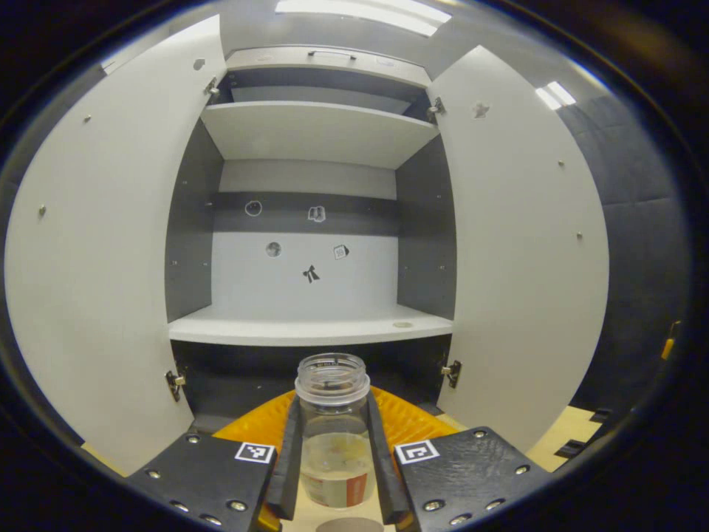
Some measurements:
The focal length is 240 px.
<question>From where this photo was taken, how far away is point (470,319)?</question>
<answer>35.6 centimeters</answer>
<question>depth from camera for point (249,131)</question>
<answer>41.8 centimeters</answer>
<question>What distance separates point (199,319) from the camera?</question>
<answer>36.2 centimeters</answer>
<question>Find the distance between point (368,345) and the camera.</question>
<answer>60.4 centimeters</answer>
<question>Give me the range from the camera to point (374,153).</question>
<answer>56.2 centimeters</answer>
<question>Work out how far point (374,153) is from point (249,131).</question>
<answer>32.3 centimeters</answer>
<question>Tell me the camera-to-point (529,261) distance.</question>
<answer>24.6 centimeters</answer>
